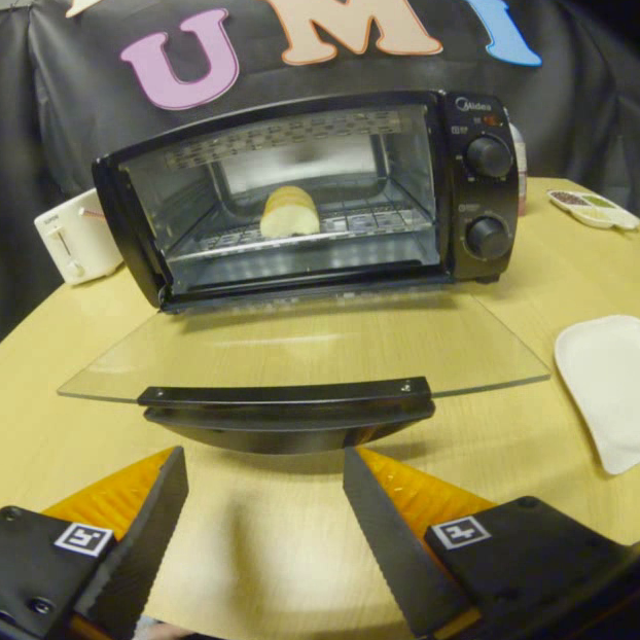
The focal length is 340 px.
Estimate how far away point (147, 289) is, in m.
0.316
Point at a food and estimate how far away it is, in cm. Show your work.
Position in the image: (289, 212)
Opposite edges: (261, 214), (315, 207)
Apparent span = sqrt((315 - 261)^2 + (214 - 207)^2) = 54 px
Physical span: about 4.7 cm
Distance = focal length * physical span / apparent span = 340 * 4.7 / 54 = 29.6 cm
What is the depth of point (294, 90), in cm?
55.7
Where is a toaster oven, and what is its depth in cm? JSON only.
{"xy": [478, 196], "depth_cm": 21.6}
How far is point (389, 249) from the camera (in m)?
0.309
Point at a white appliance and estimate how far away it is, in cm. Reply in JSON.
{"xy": [76, 235], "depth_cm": 49.7}
